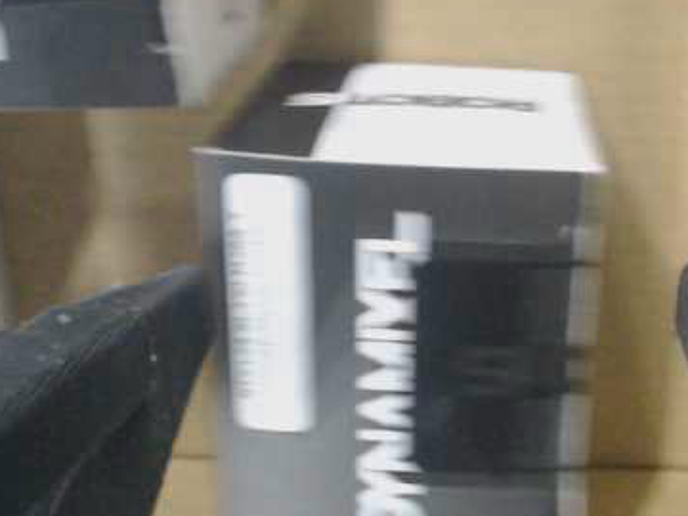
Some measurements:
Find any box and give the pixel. 408,322
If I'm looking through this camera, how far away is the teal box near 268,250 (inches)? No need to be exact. There isn't a teal box in this view.
